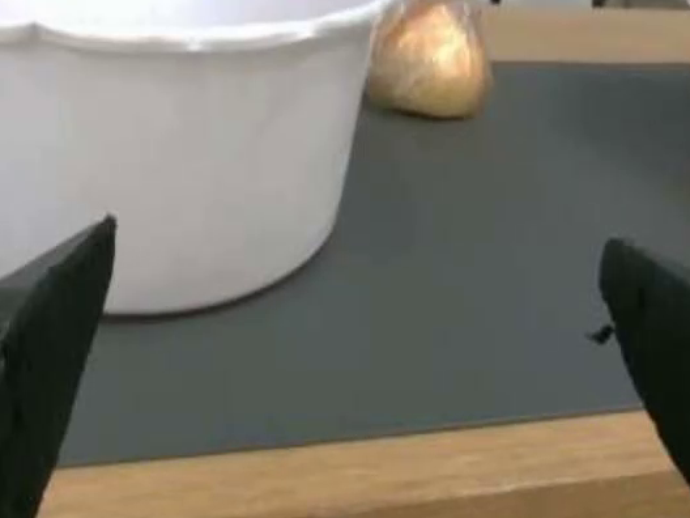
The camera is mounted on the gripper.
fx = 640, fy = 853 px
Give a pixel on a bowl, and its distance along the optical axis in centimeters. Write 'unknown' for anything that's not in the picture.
(x=131, y=100), 20.9 centimetres
